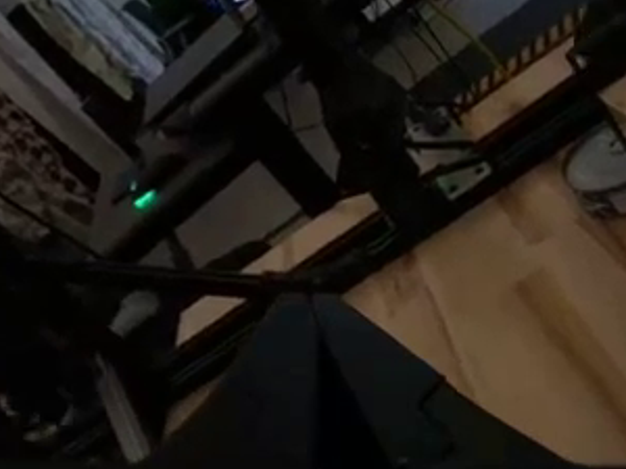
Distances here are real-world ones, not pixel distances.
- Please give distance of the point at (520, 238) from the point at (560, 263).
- 5.8 centimetres
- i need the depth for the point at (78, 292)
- 69.6 centimetres
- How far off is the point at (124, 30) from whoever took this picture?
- 462.2 centimetres
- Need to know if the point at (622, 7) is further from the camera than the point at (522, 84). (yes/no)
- no
